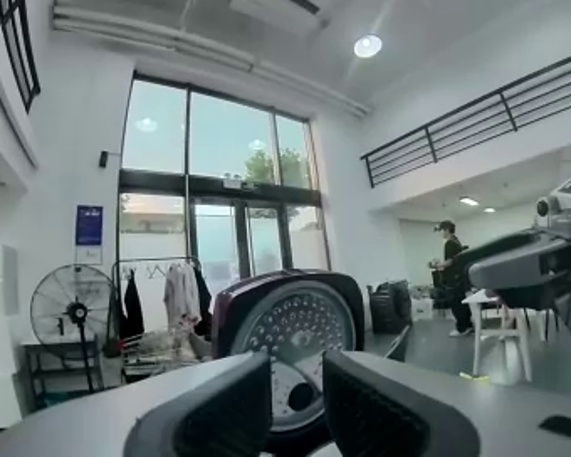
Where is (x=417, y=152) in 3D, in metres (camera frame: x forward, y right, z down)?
(4.565, 2.607, -1.529)

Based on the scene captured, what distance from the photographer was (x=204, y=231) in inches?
139.78

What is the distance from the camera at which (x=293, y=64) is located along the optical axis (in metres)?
4.591

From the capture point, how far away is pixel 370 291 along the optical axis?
13.789ft

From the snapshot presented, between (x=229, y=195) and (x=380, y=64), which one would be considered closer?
(x=229, y=195)

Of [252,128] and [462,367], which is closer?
[462,367]

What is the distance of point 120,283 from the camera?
8.499 ft

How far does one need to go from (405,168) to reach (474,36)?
9.925ft

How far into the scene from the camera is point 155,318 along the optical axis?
110.74 inches

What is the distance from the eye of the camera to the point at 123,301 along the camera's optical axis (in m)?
2.536

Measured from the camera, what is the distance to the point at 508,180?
12.195 feet

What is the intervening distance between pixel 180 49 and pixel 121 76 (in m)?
1.000

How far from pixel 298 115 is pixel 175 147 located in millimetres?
2799

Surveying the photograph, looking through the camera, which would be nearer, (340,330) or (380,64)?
(340,330)

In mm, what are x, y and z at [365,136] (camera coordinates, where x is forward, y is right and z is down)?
(5629, 1870, -2172)

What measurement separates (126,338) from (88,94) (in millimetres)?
3095

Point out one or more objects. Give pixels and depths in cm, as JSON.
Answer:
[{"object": "lid", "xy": [289, 323], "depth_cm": 35.8}]

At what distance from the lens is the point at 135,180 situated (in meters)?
3.041
